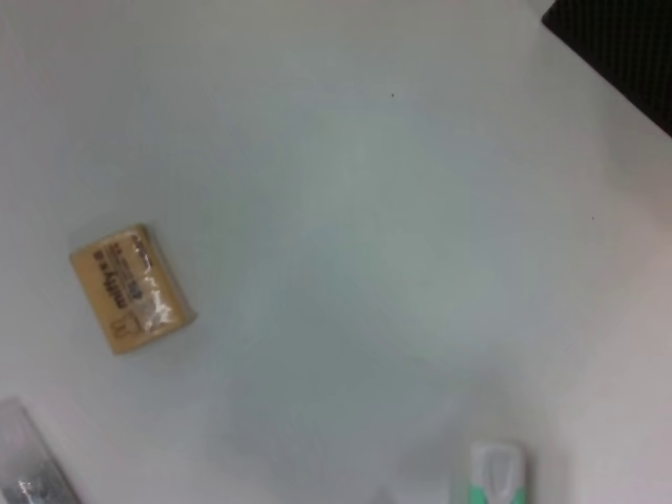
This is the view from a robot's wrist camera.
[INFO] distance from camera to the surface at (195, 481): 7.4 inches
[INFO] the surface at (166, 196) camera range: 7.5 inches
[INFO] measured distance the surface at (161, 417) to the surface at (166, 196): 2.6 inches
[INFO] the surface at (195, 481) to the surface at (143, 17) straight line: 5.5 inches
